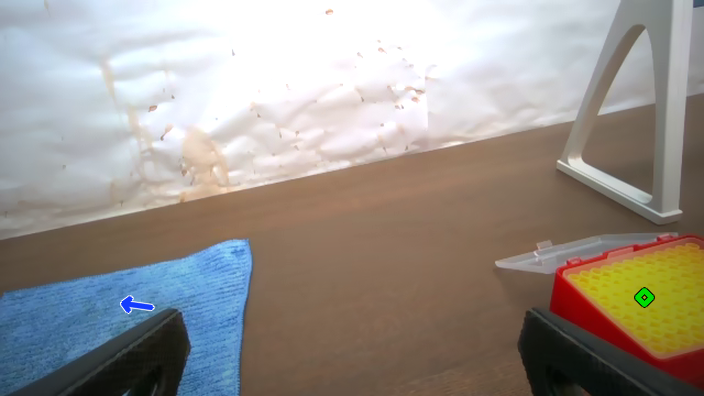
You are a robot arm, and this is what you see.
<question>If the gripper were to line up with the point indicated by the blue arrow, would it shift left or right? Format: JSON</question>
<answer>{"answer": "left"}</answer>
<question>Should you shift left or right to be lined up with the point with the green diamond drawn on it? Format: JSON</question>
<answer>{"answer": "right"}</answer>
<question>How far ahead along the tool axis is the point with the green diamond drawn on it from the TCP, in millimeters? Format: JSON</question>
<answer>{"answer_mm": 122}</answer>
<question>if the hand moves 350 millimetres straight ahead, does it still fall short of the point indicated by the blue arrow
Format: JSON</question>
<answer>{"answer": false}</answer>
